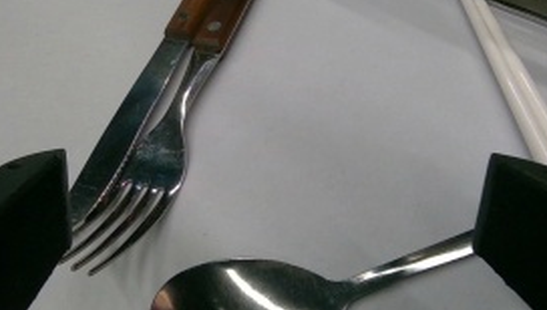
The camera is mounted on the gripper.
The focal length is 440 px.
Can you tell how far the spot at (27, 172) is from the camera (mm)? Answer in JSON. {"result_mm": 72}
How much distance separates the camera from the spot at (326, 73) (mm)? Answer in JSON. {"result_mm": 174}
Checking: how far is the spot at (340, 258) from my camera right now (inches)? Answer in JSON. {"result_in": 5.1}
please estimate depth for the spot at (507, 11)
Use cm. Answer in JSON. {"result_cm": 18.5}
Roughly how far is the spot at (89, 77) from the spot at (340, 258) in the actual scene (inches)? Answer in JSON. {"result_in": 5.2}
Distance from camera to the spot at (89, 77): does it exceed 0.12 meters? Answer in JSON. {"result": true}
